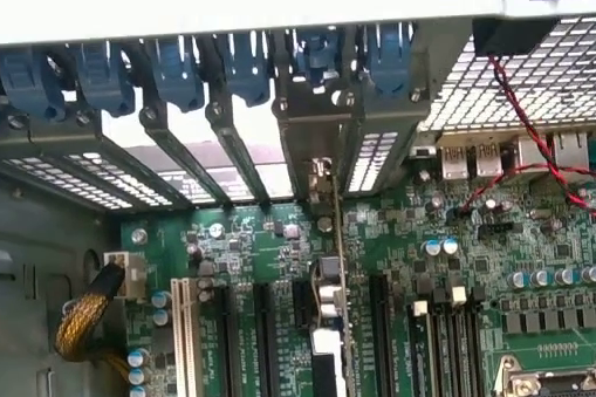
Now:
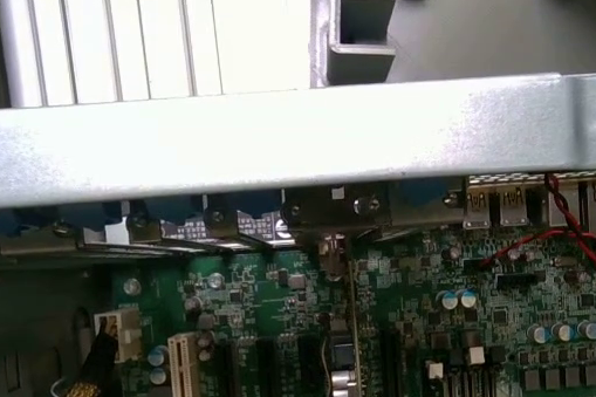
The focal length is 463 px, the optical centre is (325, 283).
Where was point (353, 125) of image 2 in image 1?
out of view
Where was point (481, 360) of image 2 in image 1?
[463, 298]
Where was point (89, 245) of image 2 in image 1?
[107, 139]
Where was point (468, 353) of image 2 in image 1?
[451, 293]
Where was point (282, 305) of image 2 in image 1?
[278, 253]
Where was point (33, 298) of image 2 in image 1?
[51, 224]
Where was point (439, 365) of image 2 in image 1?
[423, 303]
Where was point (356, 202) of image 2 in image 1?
[334, 94]
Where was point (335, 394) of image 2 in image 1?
[323, 307]
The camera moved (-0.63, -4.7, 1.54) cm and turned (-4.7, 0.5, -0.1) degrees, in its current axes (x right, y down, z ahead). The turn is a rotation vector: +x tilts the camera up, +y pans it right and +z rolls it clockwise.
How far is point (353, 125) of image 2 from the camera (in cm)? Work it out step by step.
Match in image 1: out of view, so can't triangulate
Depth by eye: about 7.9 cm
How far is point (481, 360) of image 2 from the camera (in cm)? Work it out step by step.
Match in image 1: (463, 298)
Lens distortion: small
With the camera's turn undone = (463, 298) rotated by (4.7, -0.5, 0.1) degrees = (459, 260)
Shift in y = 260 - 360 = -100 px
Pixels from centre = 260 - 283 = -23 px
Depth = (focal length * move down - pixels from centre * move ahead) / shift = (463 * (-4.7) - (-23) * 1.54) / (-100) = (-2176.1 - (-35.42)) / (-100) = -2140.68 / (-100) = 21.4 cm
